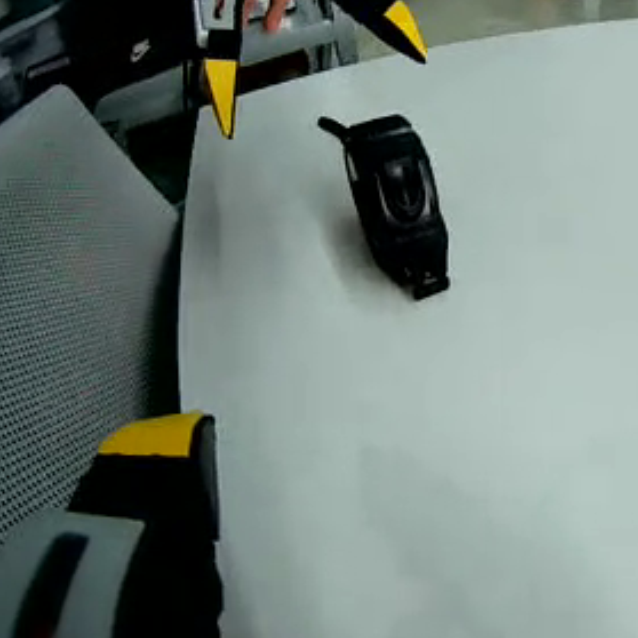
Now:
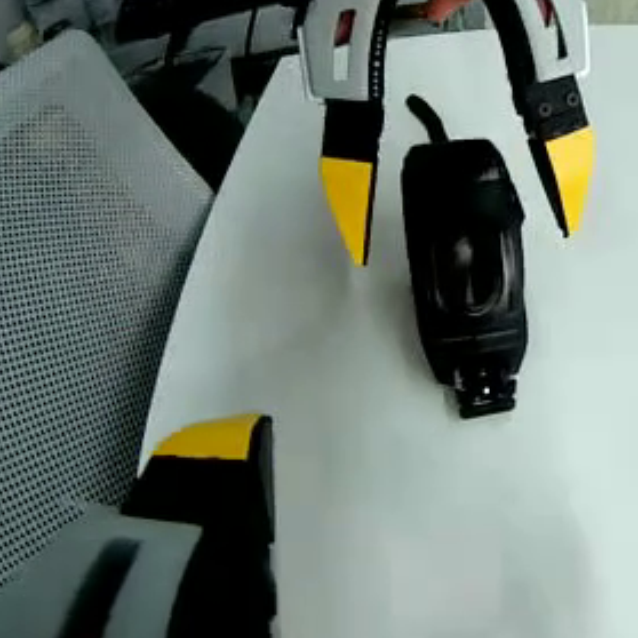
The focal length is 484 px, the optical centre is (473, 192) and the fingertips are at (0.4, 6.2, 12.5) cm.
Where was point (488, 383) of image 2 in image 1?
[428, 270]
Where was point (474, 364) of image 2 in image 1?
[416, 261]
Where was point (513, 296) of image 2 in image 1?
[432, 206]
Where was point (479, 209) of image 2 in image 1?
[400, 148]
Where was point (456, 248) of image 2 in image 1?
[390, 169]
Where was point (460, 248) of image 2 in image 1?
[393, 168]
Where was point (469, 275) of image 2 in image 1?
[403, 187]
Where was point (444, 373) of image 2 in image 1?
[396, 272]
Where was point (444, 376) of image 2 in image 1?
[397, 274]
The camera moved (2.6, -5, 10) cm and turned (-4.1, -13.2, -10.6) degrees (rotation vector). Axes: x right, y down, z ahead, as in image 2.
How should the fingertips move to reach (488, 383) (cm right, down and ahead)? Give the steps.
Same point in image 1: (428, 270)
Lens distortion: small
Corrected for the turn = (428, 270) rotated by (4.1, 13.2, 10.6) degrees = (529, 236)
Shift in y = 236 - 383 = -147 px
Pixels from centre = 236 - 192 = 44 px
Depth = (focal length * move down - pixels from centre * move ahead) / shift = (484 * (-5) - 44 * 10) / (-147) = (-2420 - 440) / (-147) = -2860 / (-147) = 19.5 cm
Right of the camera ≈ 0.7 cm
Down from the camera ≈ 8.1 cm
Offset = (right, down, depth) - fingertips = (0.7, 8.1, 19.5) - (0.4, 6.2, 12.5) = (0.3, 1.9, 7.0) cm
Between the fingers? no
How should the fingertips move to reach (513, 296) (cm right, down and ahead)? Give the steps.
Same point in image 1: (432, 206)
Lens distortion: small
Corrected for the turn = (432, 206) rotated by (4.1, 13.2, 10.6) degrees = (545, 174)
Shift in y = 174 - 296 = -122 px
Pixels from centre = 174 - 192 = -18 px
Depth = (focal length * move down - pixels from centre * move ahead) / shift = (484 * (-5) - (-18) * 10) / (-122) = (-2420 - (-180)) / (-122) = -2240 / (-122) = 18.4 cm
Right of the camera = (x - centre x) * depth / focal length = (513 - 473) * 18.4 / 484 = 1.5 cm
Down from the camera = (y - centre y) * depth / focal length = (296 - 192) * 18.4 / 484 = 4.0 cm
Offset = (right, down, depth) - fingertips = (1.5, 4.0, 18.4) - (0.4, 6.2, 12.5) = (1.1, -2.2, 5.9) cm
Between the fingers? no
